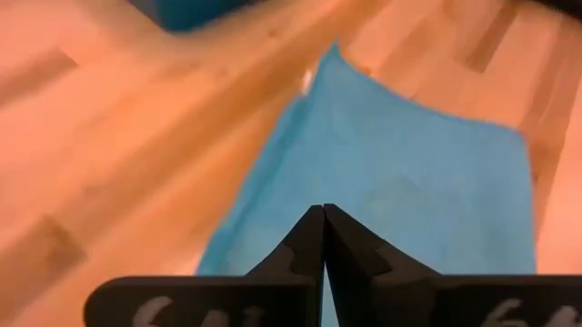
Measured from the camera, the surface at x=407, y=183 is 0.218 m away.
A straight line from the surface at x=567, y=246 to the surface at x=24, y=159 would be 0.376 m long.
Measured from the camera, the surface at x=568, y=250 is 0.207 m away.
Taking depth into account, the surface at x=557, y=39 and the surface at x=568, y=250 are 0.292 m apart.
The surface at x=567, y=246 sits 0.209 m from the camera.
